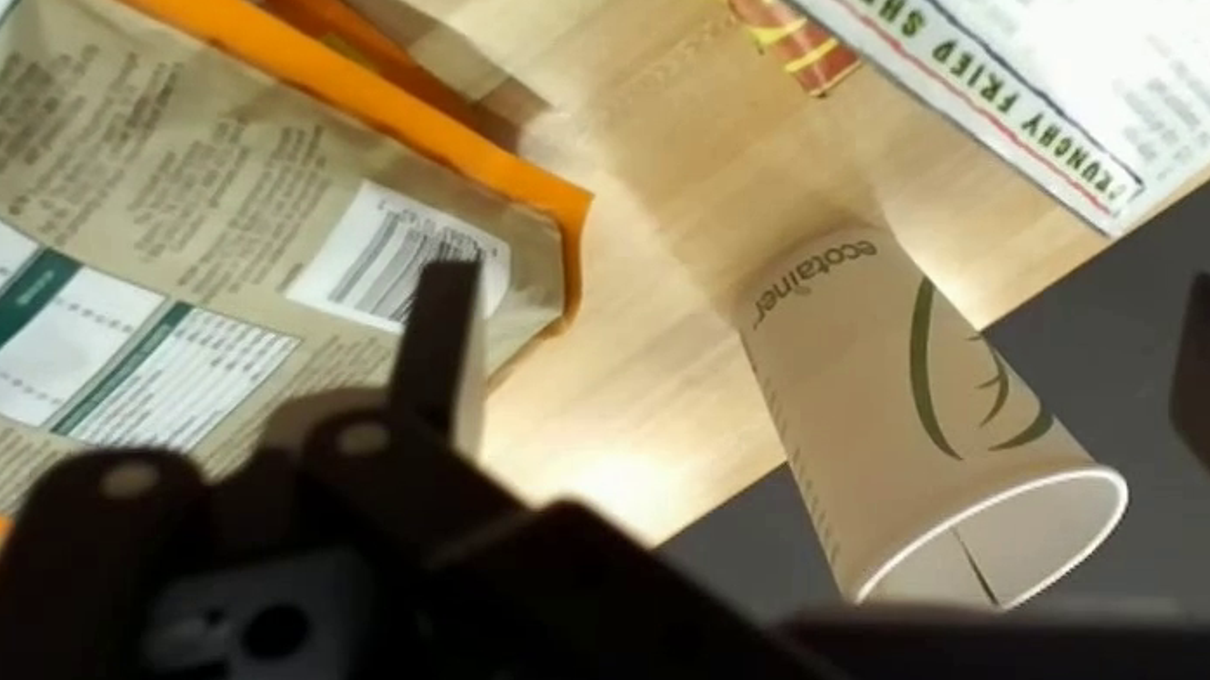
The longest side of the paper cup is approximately 130 millimeters.
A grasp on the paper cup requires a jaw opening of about 73 millimeters.
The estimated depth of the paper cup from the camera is 337 millimeters.
